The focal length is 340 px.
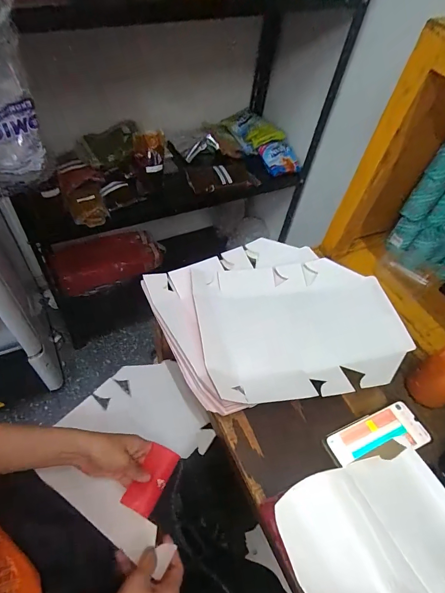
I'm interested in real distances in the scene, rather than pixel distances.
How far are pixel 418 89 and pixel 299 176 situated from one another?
78.3 cm

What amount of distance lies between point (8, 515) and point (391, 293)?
808 mm

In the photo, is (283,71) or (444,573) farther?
(283,71)

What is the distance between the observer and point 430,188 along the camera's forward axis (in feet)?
2.451

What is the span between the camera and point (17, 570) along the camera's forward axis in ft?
1.204

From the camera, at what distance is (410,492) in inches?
18.22

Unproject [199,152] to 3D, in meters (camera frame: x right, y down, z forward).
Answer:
(-0.098, -0.535, 1.384)

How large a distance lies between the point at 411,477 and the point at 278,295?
365mm

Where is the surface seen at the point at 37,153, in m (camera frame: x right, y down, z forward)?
(-0.414, -0.310, 0.768)

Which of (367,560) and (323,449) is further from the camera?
(323,449)

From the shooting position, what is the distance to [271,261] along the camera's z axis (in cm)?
71.1

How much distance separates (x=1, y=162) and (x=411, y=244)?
0.885m

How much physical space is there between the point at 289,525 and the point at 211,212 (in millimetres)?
1590

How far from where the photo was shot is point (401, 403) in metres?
0.586

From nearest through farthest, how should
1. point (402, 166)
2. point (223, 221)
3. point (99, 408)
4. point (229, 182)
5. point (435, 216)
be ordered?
point (99, 408)
point (402, 166)
point (435, 216)
point (229, 182)
point (223, 221)

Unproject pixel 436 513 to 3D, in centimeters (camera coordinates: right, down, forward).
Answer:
(28.5, 29.5, 45.4)

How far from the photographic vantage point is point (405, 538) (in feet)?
1.363

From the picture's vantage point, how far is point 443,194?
29.19 inches

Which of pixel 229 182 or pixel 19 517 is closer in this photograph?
pixel 19 517

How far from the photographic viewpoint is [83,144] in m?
1.267

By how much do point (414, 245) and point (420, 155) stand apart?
0.180 meters

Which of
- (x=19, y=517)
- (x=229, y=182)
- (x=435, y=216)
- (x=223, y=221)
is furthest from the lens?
(x=223, y=221)

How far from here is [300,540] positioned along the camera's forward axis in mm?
395
